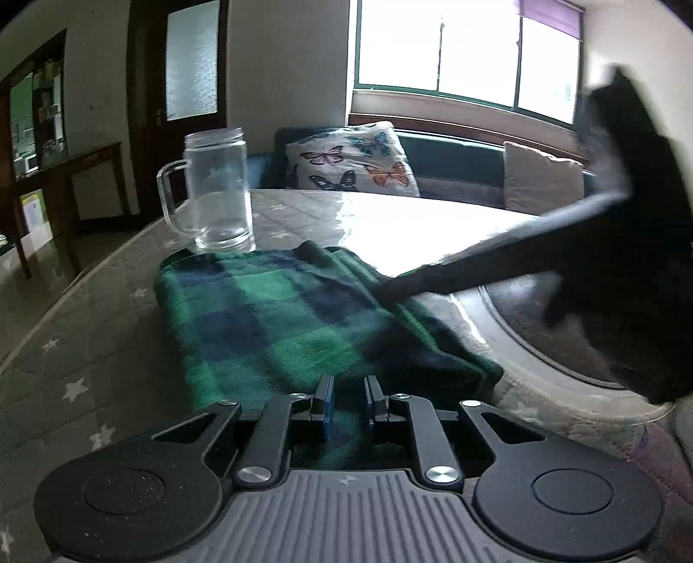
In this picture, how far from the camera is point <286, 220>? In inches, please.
18.0
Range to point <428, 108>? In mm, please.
2100
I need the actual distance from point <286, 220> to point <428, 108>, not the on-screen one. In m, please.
2.268
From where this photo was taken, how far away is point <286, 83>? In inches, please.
63.0
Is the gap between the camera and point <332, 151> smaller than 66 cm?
No.
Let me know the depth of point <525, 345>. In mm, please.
250
